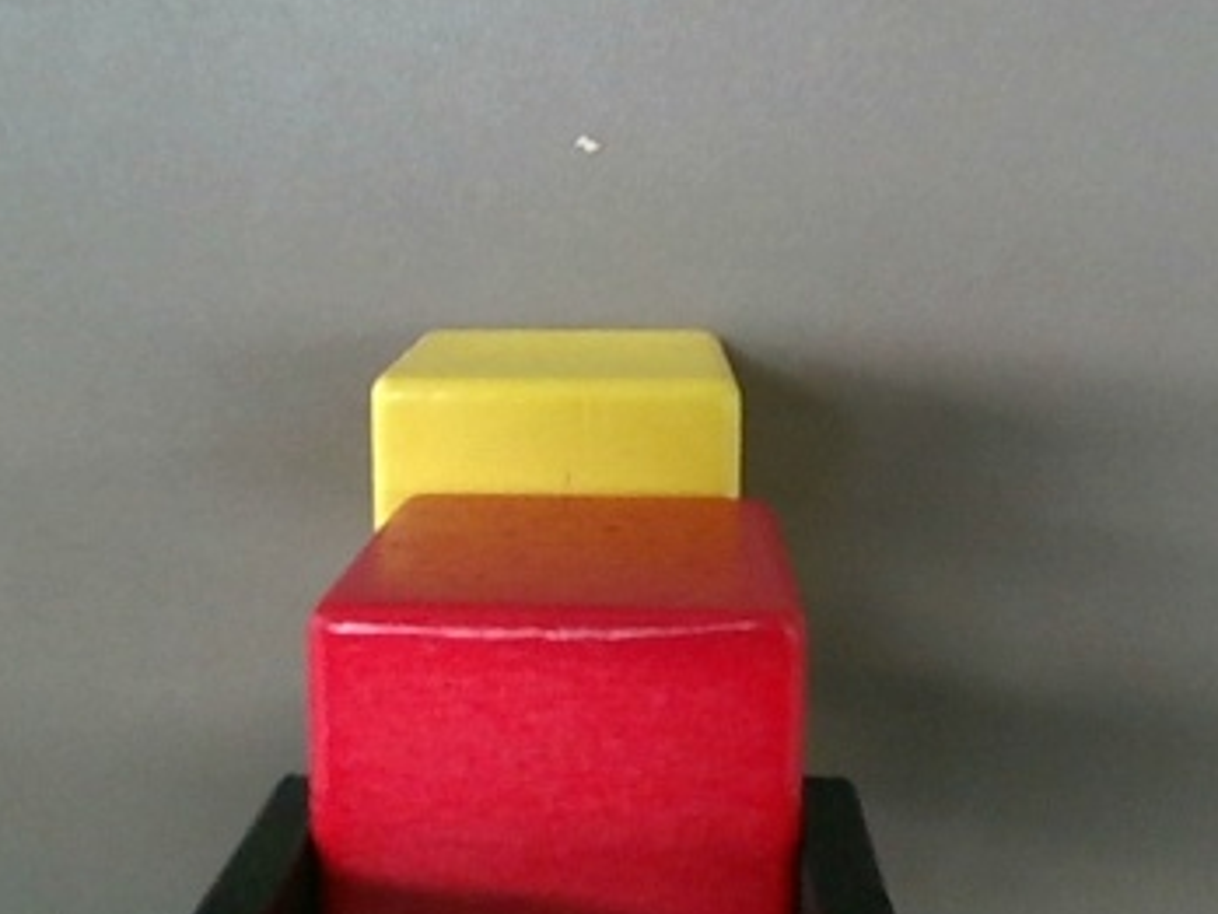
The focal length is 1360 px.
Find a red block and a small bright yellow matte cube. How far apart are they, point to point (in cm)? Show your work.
Red block: pixel (554, 681), depth ≈ 13.8 cm
Small bright yellow matte cube: pixel (554, 411), depth ≈ 17.9 cm
Gap in the image plane ≈ 2.5 cm
Depth gap = 17.9 - 13.8 = 4.1 cm
Straight-line distance = √(gap in the image plane² + depth gap²) = √(2.5² + 4.1²) = 4.8 cm
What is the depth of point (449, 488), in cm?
18.0
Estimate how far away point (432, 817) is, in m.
0.140
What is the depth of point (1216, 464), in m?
0.227
